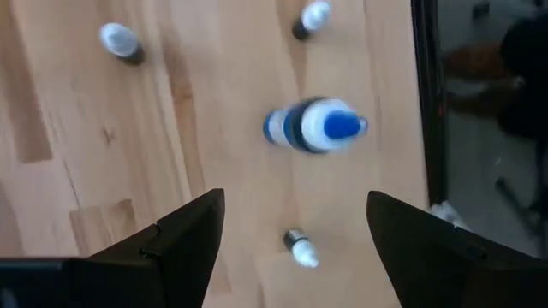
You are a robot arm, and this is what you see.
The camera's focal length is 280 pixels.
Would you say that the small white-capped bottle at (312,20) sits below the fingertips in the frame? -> no
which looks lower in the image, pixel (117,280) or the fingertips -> pixel (117,280)
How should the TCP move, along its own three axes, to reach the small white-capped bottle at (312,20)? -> right 1.5 cm; up 8.0 cm; forward 12.1 cm
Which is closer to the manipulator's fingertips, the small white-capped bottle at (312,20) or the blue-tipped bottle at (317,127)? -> the blue-tipped bottle
